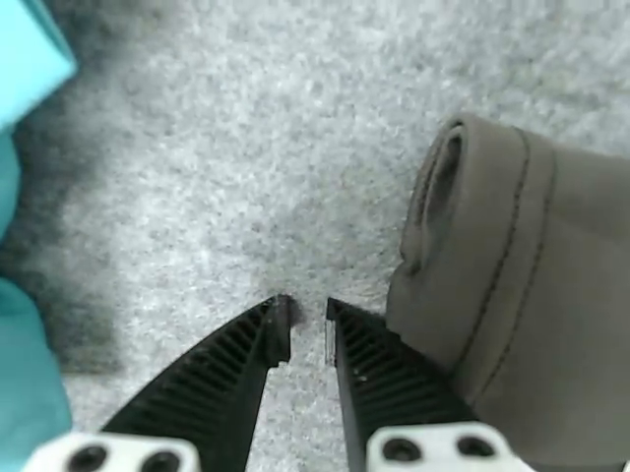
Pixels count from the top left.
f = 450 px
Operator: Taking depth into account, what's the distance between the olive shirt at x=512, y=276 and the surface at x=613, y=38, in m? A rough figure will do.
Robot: 0.06 m
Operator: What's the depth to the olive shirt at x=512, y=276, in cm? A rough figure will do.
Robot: 9 cm
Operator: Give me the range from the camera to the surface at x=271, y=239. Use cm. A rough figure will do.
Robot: 11 cm
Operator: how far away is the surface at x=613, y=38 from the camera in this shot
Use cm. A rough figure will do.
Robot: 9 cm
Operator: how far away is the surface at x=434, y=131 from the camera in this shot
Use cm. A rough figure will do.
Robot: 10 cm
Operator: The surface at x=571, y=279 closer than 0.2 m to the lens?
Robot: yes
